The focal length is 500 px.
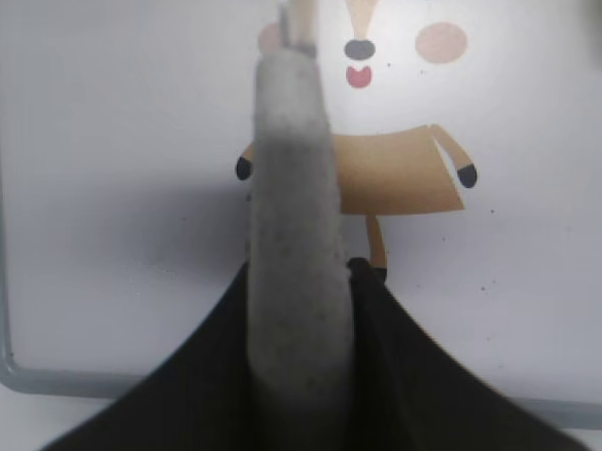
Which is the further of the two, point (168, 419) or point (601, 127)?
point (601, 127)

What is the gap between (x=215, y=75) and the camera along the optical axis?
14.3 cm

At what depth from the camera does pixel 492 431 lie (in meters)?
0.061

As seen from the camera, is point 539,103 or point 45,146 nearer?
point 539,103

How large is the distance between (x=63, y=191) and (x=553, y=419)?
0.163 meters

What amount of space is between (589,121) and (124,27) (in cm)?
13.1

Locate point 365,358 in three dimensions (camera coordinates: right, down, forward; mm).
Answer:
(12, 24, 93)

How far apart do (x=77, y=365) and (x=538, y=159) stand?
0.155 metres

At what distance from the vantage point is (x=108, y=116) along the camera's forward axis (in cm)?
15.0

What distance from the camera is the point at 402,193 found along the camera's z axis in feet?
0.473

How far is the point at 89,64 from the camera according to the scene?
0.482 ft

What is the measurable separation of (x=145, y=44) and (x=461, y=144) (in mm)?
94

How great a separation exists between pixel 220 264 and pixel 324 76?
0.064m

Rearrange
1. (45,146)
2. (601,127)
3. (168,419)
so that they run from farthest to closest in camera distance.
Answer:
(45,146) → (601,127) → (168,419)

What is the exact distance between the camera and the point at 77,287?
16.4 centimetres

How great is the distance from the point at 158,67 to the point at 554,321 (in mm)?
136

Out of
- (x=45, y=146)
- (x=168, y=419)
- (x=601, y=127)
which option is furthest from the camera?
(x=45, y=146)

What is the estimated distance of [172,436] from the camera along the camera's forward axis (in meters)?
0.062

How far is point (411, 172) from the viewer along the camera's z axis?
143 mm

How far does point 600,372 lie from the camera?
150 millimetres

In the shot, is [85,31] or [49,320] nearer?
[85,31]

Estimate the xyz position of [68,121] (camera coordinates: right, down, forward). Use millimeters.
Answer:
(-69, -31, 152)

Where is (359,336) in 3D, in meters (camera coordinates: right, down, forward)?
(0.011, 0.022, 0.099)
